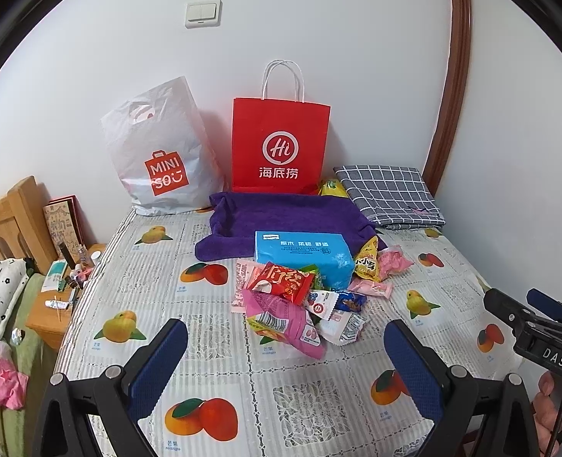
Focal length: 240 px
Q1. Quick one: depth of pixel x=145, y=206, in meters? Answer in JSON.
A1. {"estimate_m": 0.518}

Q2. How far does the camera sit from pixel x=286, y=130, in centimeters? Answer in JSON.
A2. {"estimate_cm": 51.5}

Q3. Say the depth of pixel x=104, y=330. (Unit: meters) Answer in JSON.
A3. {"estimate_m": 0.248}

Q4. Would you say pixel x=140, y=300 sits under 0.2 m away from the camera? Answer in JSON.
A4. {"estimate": false}

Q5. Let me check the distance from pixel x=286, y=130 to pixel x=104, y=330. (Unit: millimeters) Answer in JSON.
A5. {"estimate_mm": 527}

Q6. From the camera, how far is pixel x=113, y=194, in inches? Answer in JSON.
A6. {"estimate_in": 23.9}

